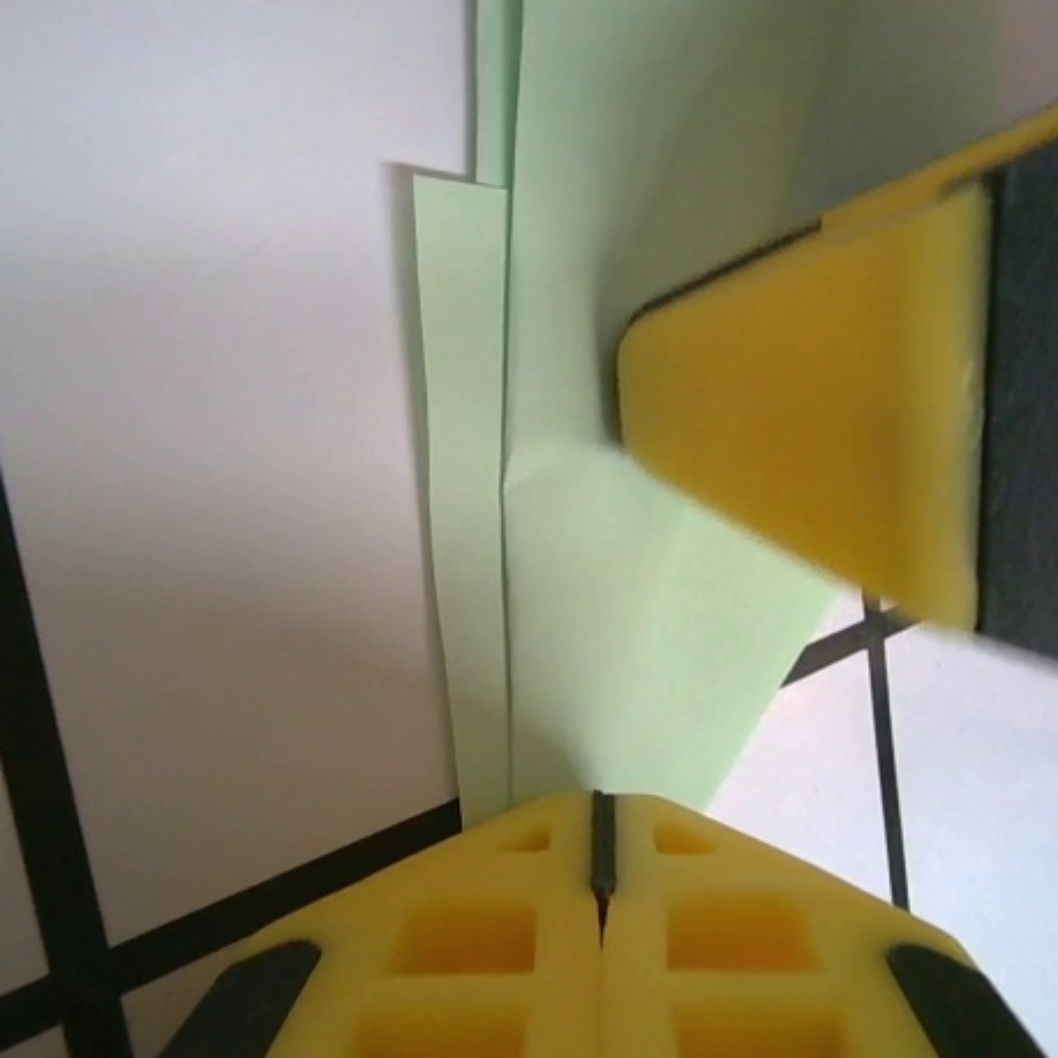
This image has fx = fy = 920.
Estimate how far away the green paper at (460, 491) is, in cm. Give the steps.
True size ~ 6.0 cm
Edge pixels: (460, 183), (460, 807)
Size in pixels = 807 - 183 = 624 px
Depth = focal length * true size / size in pixels = 920 * 6.0 / 624 = 8.8 cm
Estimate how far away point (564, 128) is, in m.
0.09
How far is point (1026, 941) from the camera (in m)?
0.16
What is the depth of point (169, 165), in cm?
7.1
